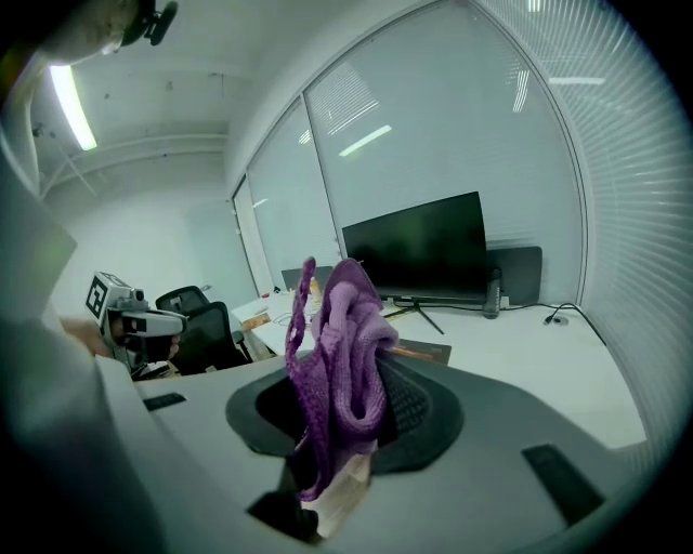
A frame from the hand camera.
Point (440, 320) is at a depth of 0.614 metres.
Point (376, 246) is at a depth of 0.706 metres.
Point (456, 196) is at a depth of 0.435 metres.
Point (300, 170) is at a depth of 1.108 metres.
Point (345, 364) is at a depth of 0.086 metres.
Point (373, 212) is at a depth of 0.844 metres.
